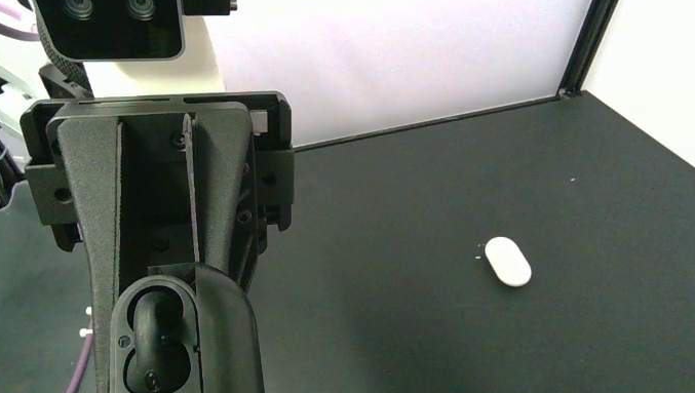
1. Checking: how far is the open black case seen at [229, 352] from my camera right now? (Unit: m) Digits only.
0.106
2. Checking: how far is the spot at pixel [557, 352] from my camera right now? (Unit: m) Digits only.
0.478
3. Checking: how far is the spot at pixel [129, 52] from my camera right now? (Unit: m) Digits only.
0.145
